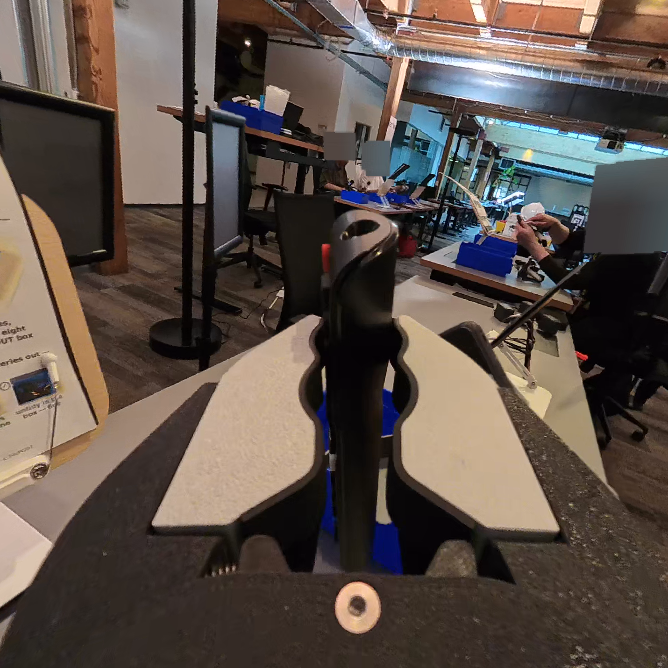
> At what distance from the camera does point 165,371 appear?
It's roughly 194.5 centimeters from the lens.
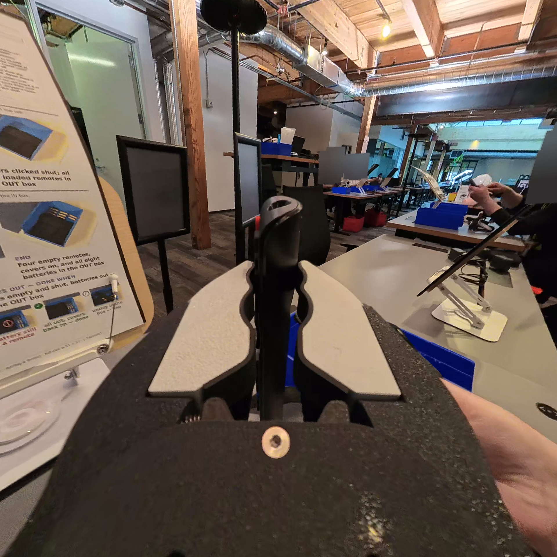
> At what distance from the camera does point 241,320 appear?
It's roughly 8.6 centimeters from the lens.
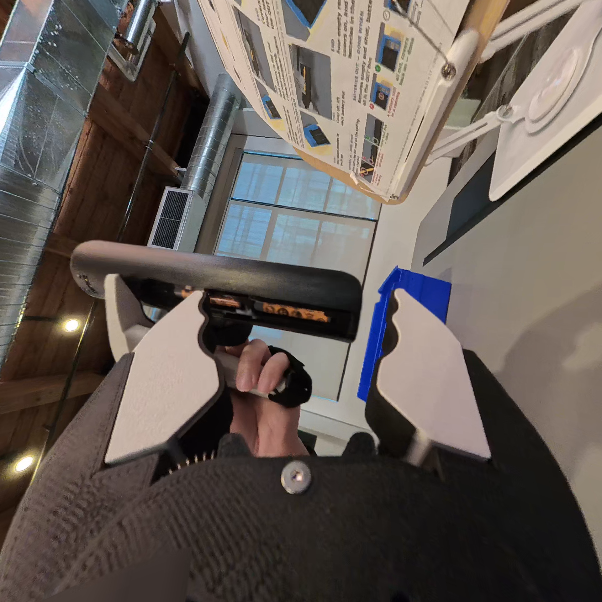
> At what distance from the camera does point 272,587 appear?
It's roughly 3.8 centimeters from the lens.
